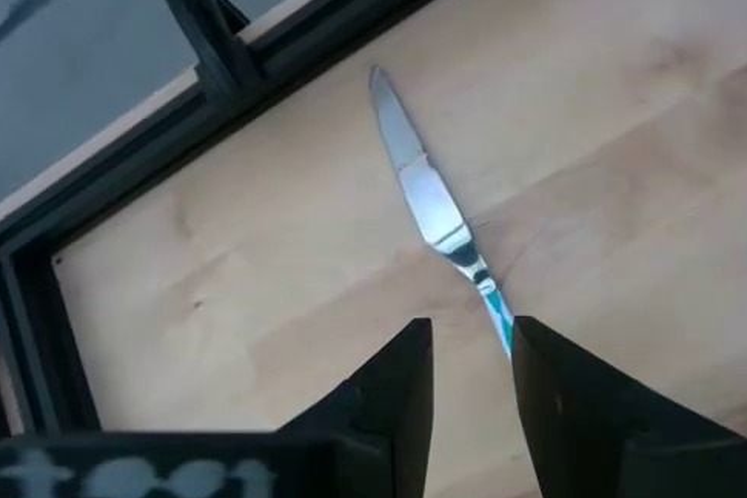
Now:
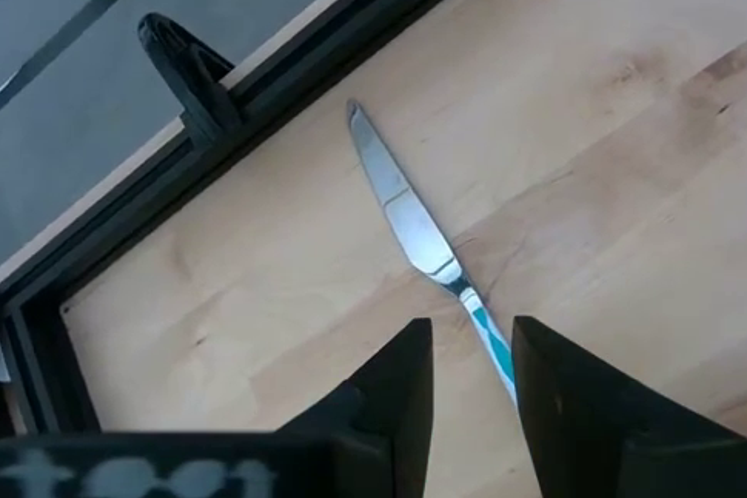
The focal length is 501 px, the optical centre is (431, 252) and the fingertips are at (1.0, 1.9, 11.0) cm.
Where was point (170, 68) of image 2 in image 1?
[187, 14]
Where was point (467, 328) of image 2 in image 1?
[480, 310]
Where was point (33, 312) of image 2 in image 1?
[24, 261]
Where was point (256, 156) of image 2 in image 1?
[272, 116]
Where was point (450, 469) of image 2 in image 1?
[450, 452]
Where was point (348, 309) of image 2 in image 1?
[357, 281]
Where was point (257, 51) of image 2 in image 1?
[281, 5]
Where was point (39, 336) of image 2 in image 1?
[29, 287]
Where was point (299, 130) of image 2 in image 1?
[318, 92]
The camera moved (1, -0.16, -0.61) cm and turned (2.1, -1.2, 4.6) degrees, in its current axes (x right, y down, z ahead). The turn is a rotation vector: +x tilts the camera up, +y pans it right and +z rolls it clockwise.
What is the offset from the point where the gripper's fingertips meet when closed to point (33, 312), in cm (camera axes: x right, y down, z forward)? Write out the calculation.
Same point in image 1: (24, 261)
Lens distortion: small
Corrected for the turn = (24, 261) rotated by (-2.1, 1.2, -4.6) degrees = (43, 311)
Parallax in x = 43 - 33 = 10 px
Pixels from centre = 43 - 431 = -388 px
Depth = (focal length × move right - pixels from centre × move ahead) / parallax = (501 × 1 - (-388) × (-0.61)) / 10 = (501 - 236.68) / 10 = 264.32 / 10 = 26.4 cm
Right of the camera ≈ -21.3 cm
Down from the camera ≈ 3.2 cm
From the fingertips = (right, down, depth) - fingertips = (-21.3, 3.2, 26.4) - (1.0, 1.9, 11.0) = (-22.3, 1.3, 15.4) cm
Between the fingers? no
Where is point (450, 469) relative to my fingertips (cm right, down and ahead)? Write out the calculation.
Same point in image 1: (450, 452)
Lens distortion: small
Corrected for the turn = (450, 452) rotated by (-2.1, 1.2, -4.6) degrees = (478, 471)
Parallax in x = 478 - 450 = 28 px
Pixels from centre = 478 - 431 = 47 px
Depth = (focal length × move right - pixels from centre × move ahead) / parallax = (501 × 1 - 47 × (-0.61)) / 28 = (501 - (-28.67)) / 28 = 529.67 / 28 = 18.9 cm
Right of the camera = (x - centre x) × depth / focal length = (450 - 431) × 18.9 / 501 = 0.7 cm
Down from the camera = (y - centre y) × depth / focal length = (469 - 252) × 18.9 / 501 = 8.2 cm
From the fingertips = (right, down, depth) - fingertips = (0.7, 8.2, 18.9) - (1.0, 1.9, 11.0) = (-0.3, 6.3, 7.9) cm
Between the fingers? no
